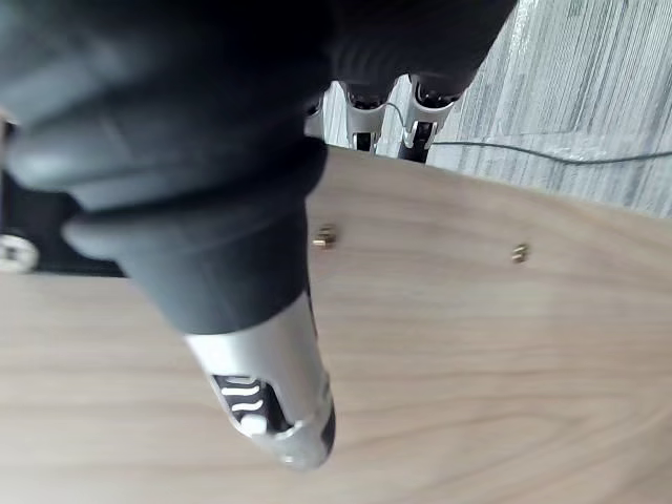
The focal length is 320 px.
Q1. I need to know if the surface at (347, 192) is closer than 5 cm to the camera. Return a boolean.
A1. false

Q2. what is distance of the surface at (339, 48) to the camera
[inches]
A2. approximately 3 in

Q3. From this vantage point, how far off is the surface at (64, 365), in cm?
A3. approximately 9 cm

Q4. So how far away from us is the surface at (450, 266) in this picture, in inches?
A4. approximately 6 in

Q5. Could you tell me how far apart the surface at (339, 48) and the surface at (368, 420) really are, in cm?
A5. approximately 14 cm

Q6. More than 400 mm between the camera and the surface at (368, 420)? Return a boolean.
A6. false

